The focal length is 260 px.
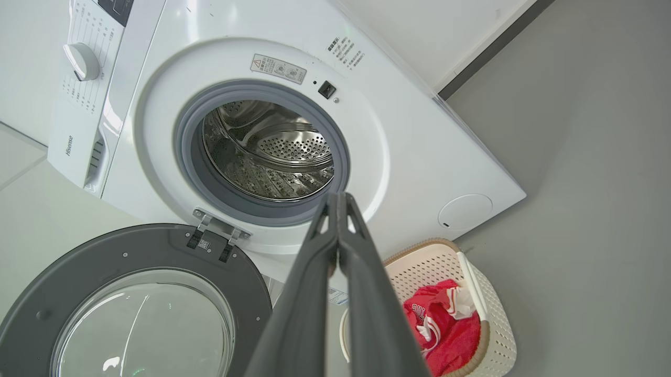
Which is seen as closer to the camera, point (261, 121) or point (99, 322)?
point (99, 322)

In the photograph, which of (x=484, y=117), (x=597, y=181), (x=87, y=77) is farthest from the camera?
(x=484, y=117)

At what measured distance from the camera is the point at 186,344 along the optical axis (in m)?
0.506

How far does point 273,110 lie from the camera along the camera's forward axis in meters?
0.838

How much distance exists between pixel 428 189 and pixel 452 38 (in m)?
0.650

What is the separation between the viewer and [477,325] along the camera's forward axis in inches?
18.26

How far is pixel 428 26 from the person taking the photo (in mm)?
848

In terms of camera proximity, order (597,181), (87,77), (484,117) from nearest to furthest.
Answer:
(87,77) → (597,181) → (484,117)

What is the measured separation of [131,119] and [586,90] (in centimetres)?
94.6

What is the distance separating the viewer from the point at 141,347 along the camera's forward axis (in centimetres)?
46.6

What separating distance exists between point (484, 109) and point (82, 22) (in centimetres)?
96.1

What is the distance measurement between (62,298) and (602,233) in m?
0.942

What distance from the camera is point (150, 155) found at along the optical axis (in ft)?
1.669

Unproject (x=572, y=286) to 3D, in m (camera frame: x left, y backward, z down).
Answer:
(-0.408, -0.421, 0.169)

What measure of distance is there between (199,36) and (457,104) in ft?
2.831

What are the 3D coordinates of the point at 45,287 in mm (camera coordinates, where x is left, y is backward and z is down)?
(494, -420, 174)

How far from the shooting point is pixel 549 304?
435mm

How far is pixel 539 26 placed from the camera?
2.582ft

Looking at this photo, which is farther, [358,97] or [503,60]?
[503,60]

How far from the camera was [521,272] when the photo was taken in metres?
0.498

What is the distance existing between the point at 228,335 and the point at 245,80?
0.517m

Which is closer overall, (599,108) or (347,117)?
(347,117)

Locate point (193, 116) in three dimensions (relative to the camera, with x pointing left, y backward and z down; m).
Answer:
(0.244, -0.451, -0.124)
